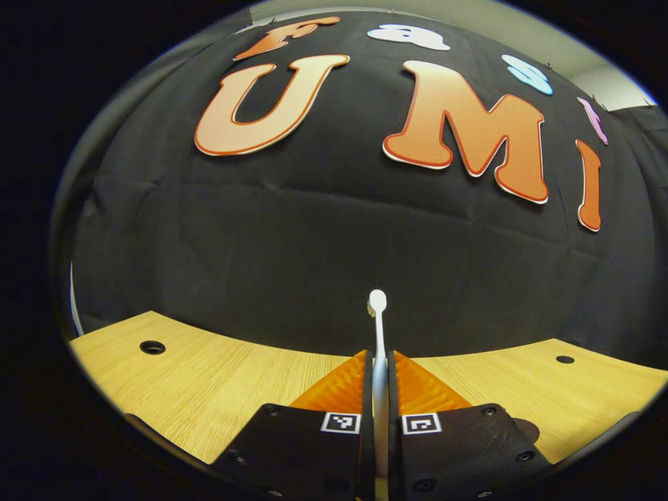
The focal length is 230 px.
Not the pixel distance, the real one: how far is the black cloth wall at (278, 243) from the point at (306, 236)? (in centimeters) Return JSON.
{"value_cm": 4.8}
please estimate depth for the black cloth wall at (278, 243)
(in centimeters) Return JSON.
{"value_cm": 35.3}
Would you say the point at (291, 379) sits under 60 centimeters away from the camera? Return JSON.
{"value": true}
